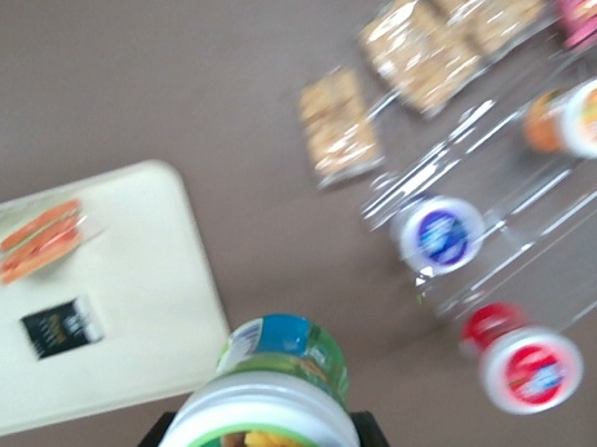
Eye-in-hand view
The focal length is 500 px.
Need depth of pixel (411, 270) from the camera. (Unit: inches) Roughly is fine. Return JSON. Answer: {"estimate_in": 22}
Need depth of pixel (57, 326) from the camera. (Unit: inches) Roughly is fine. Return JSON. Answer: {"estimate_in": 23}
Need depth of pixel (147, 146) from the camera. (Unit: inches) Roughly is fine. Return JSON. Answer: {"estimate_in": 22}
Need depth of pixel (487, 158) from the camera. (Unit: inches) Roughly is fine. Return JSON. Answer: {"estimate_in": 21}
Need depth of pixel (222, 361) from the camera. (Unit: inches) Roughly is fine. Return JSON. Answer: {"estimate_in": 7}
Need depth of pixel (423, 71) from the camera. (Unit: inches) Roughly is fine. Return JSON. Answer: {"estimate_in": 19}
